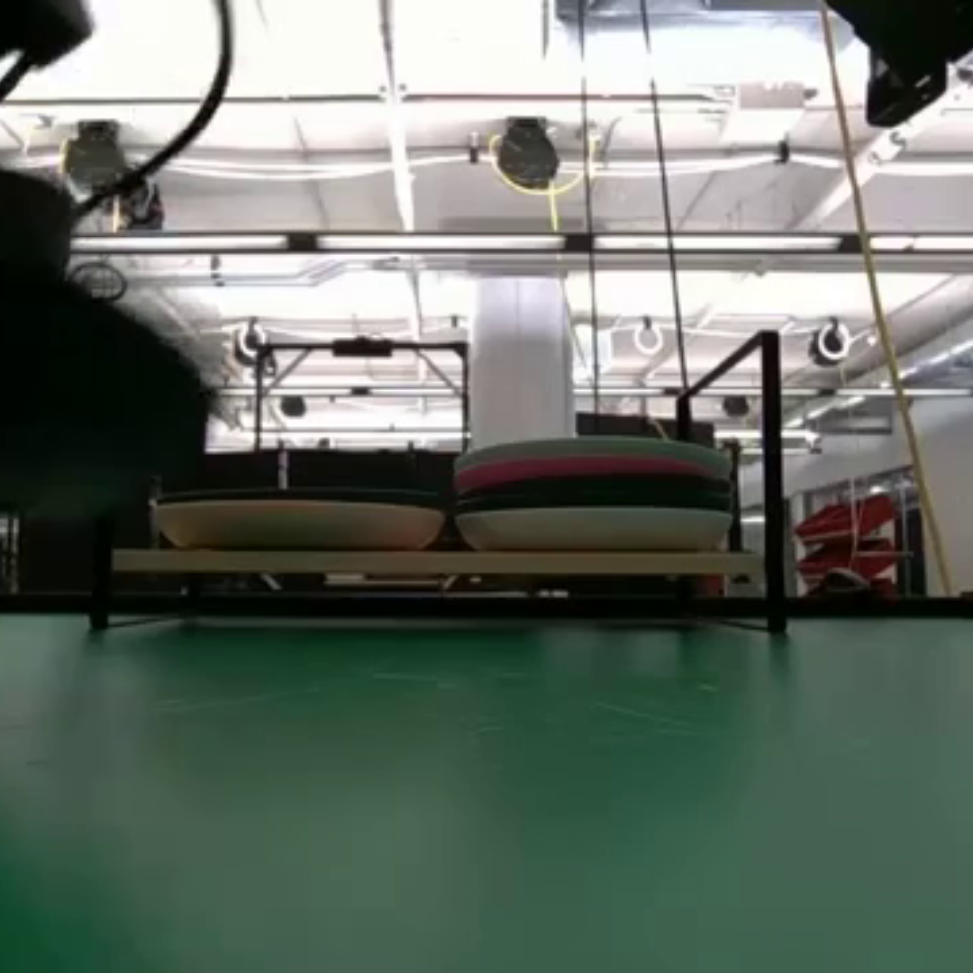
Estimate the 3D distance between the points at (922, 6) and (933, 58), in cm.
2.2
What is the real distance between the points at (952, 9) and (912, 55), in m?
0.026
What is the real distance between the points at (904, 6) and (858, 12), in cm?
2.2
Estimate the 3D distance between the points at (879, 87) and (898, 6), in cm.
7.6
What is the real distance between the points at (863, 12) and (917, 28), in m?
0.026
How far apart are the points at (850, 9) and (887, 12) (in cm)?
1.7
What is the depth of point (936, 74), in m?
0.412
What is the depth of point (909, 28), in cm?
37.2
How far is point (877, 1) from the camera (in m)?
0.369
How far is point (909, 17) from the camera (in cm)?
37.2
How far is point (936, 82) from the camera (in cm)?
41.2
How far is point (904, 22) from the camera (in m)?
0.371
